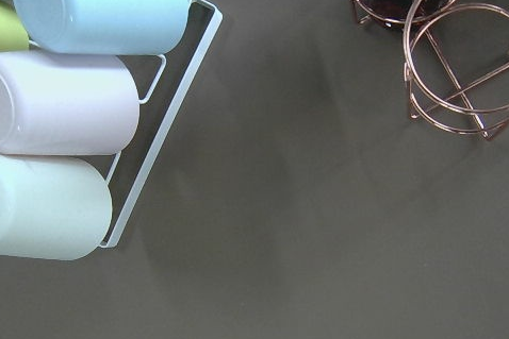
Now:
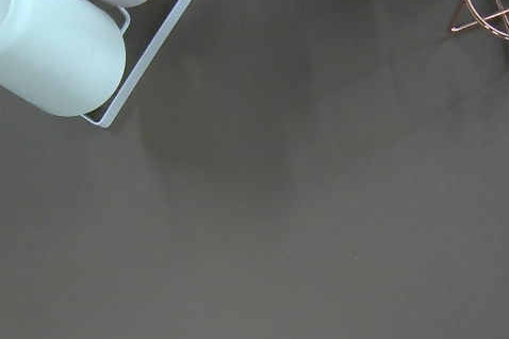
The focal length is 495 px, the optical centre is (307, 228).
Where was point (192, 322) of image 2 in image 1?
out of view
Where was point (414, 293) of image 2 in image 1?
out of view
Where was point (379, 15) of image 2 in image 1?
[344, 111]
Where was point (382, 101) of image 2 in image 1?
[357, 191]
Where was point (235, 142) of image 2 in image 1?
[228, 246]
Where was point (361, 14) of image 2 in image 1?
[327, 113]
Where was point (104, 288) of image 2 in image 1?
out of view
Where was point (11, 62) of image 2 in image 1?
[6, 244]
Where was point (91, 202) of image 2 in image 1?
[109, 315]
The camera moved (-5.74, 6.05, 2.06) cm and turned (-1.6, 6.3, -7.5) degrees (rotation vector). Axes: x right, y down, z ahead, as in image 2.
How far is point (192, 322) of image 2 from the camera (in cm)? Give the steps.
Match in image 1: out of view, so can't triangulate
Depth: about 39.8 cm
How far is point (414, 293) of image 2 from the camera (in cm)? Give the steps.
Match in image 1: out of view, so can't triangulate
Depth: about 38.4 cm
